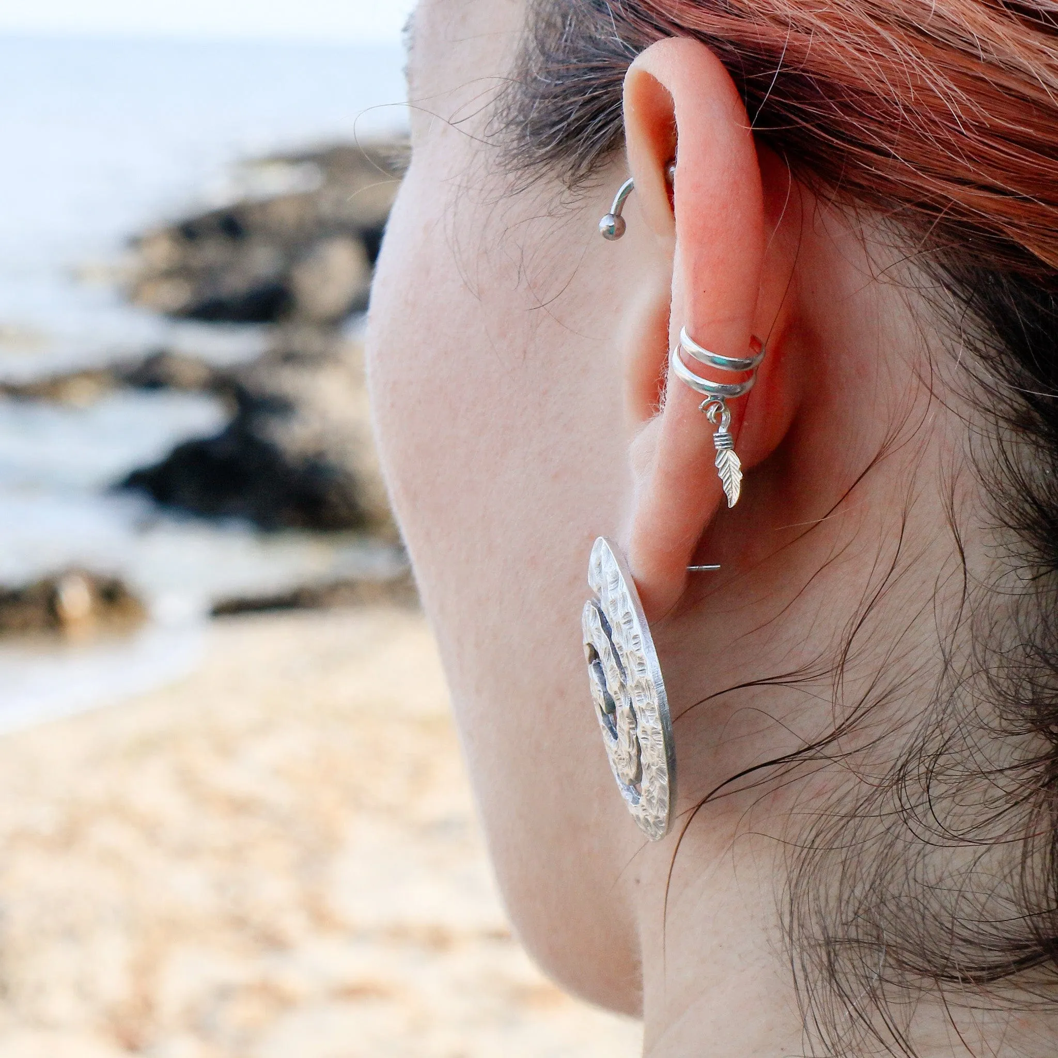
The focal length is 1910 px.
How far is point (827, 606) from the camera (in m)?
0.227
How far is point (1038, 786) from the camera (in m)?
0.214
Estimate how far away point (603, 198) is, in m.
0.237
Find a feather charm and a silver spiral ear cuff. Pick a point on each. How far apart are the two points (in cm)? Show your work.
Feather charm: at (728, 466), depth ≈ 21.3 cm
Silver spiral ear cuff: at (719, 399), depth ≈ 21.2 cm
Offset across the image ≈ 0.7 cm
Depth offset = 21.3 - 21.2 = 0.1 cm
Total distance = √(offset across the image² + depth offset²) = √(0.7² + 0.1²) = 0.7 cm
